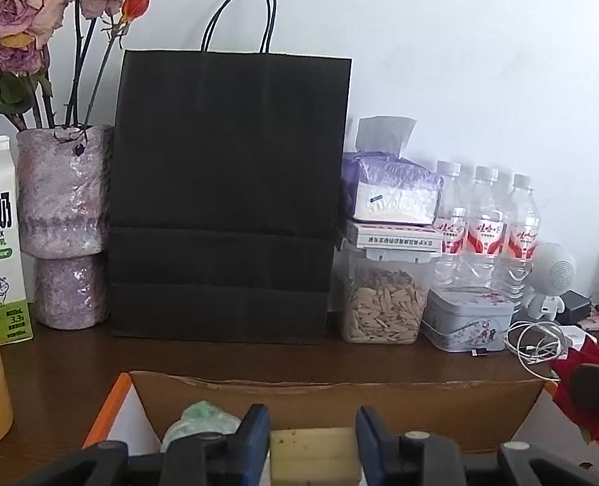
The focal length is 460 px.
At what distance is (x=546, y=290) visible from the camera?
24.57 inches

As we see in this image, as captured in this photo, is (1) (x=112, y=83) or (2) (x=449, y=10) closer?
(1) (x=112, y=83)

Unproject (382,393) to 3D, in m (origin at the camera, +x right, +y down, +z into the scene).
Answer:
(0.059, 0.106, 0.308)

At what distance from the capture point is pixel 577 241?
26.32 inches

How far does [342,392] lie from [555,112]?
0.576 m

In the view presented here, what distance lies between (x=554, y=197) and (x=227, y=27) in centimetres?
54.2

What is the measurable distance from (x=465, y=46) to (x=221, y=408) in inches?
22.35

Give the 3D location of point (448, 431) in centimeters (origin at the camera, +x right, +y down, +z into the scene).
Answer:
(11.7, 14.5, 32.1)

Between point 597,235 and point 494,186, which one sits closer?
point 494,186

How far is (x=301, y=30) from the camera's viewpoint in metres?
0.557

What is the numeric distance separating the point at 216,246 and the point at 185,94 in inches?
6.78

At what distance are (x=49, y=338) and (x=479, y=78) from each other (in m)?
0.661

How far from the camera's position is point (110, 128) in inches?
19.08

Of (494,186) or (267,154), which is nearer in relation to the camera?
(267,154)

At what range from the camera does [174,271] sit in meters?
0.500

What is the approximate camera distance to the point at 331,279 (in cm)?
56.4

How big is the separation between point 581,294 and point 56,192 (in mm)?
784

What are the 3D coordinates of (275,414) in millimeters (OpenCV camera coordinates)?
(-17, 119, 304)

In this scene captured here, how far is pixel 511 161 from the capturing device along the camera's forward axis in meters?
0.626

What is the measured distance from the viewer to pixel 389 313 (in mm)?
528

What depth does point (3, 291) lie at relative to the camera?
1.417 feet

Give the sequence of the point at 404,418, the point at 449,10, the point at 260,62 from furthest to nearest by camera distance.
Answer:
the point at 449,10
the point at 260,62
the point at 404,418

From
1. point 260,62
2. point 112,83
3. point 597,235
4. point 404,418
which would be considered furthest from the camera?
point 597,235
